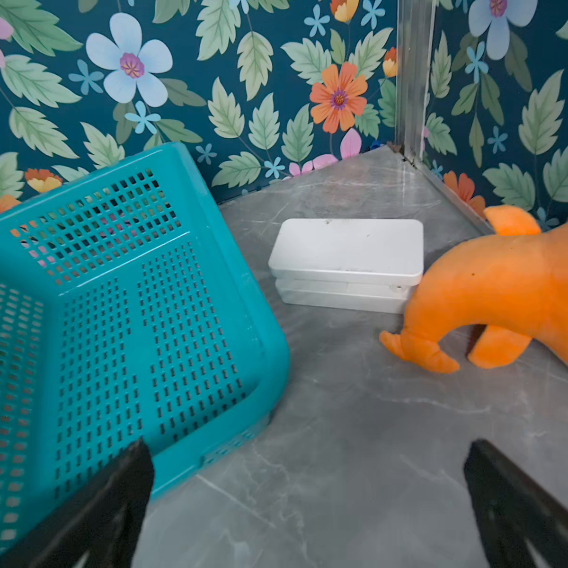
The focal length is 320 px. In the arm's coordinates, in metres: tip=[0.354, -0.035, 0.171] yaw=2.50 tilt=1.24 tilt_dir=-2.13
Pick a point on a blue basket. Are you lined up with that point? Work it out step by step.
Blue basket: pixel (92, 332)
Spot straight below the gripper: (353, 539)
Gap right in the picture: about -0.272 m
Gap up in the picture: about 0.174 m
Picture right, in the arm's axes = (cos(yaw), sin(yaw)) = (cos(2.50), sin(2.50)) = (-0.801, 0.598)
Picture up, in the arm's axes = (-sin(yaw), cos(yaw)) = (-0.598, -0.801)
Move = gap right * picture right + gap up * picture up = -0.272 * (-0.801, 0.598) + 0.174 * (-0.598, -0.801) = (0.114, -0.302) m
Target = tip + move = (0.354, -0.035) + (0.114, -0.302) = (0.468, -0.337) m
Distance to move = sqrt(0.114^2 + (-0.302)^2) = 0.323 m
Lined up (within 0.02 m)? 0.323 >= 0.02, so no
